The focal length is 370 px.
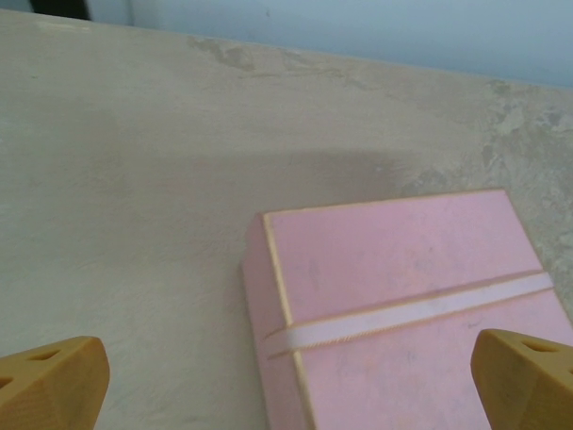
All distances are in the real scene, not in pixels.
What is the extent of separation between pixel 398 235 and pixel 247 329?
99mm

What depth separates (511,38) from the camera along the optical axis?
1.316 ft

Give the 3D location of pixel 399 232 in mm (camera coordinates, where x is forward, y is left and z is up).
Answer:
(179, -55, -8)

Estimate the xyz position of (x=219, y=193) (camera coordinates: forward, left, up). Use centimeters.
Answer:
(24.0, 4.4, 1.4)

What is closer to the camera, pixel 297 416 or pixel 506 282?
pixel 297 416

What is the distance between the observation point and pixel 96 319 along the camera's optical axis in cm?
19.2

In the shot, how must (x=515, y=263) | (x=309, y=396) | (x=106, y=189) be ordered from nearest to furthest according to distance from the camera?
(x=309, y=396) < (x=515, y=263) < (x=106, y=189)

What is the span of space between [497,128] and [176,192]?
296mm

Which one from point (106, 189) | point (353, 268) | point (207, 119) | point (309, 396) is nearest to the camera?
point (309, 396)

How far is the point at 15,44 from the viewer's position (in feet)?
0.809

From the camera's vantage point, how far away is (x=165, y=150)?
0.243 m

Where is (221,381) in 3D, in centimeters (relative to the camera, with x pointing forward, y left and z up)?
(19.5, 3.4, -8.9)

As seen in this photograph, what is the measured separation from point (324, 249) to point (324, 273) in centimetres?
1.1

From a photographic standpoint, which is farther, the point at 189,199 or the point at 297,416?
the point at 189,199

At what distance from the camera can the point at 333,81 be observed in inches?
12.23

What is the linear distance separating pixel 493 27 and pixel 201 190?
0.362 metres

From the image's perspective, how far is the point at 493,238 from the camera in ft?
0.633

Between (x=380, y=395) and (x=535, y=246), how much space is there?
0.225m

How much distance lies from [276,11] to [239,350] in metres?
0.305

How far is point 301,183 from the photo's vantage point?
260 millimetres

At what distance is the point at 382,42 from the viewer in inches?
15.35

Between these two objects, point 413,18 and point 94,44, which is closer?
point 94,44

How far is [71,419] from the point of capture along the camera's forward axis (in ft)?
0.263
